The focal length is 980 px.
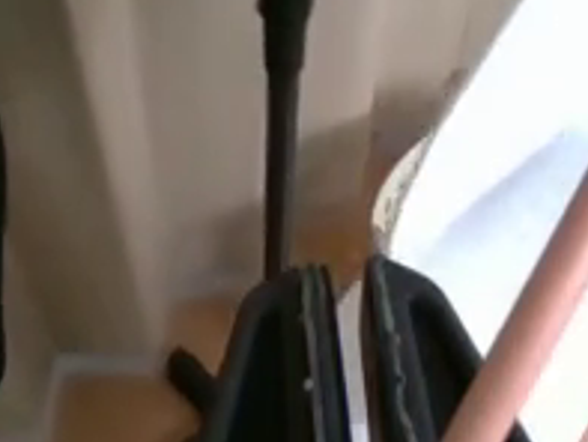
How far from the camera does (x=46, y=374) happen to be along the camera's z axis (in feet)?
4.203

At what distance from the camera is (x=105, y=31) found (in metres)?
0.880

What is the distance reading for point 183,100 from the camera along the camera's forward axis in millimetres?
1005

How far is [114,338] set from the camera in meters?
1.268

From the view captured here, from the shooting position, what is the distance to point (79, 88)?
91.1 cm

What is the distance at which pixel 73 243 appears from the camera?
1086mm

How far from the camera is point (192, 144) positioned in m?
1.068
